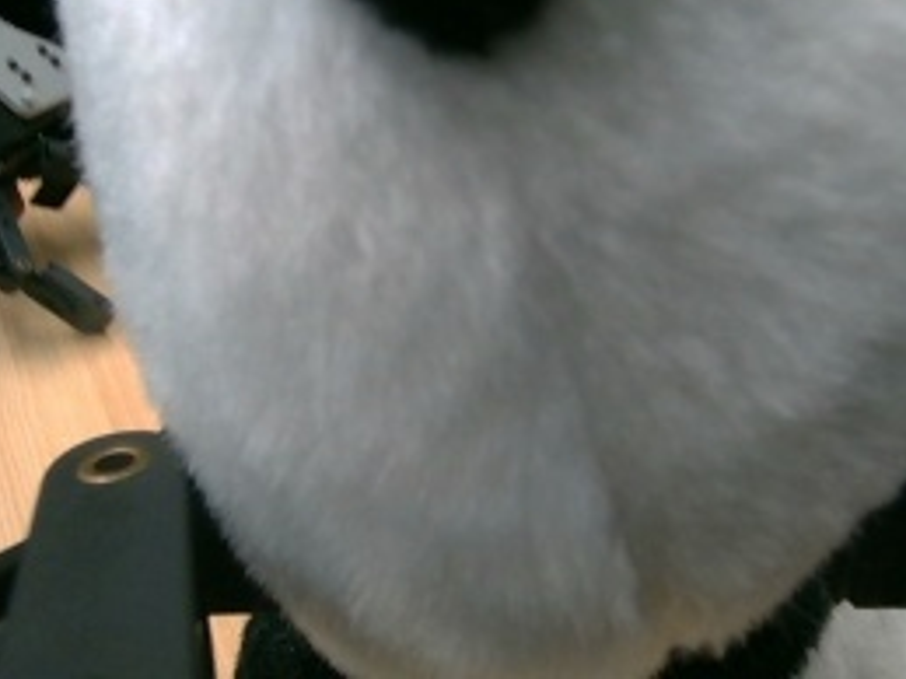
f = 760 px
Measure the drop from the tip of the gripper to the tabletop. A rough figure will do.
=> 18 cm
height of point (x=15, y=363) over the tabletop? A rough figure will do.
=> 0 cm
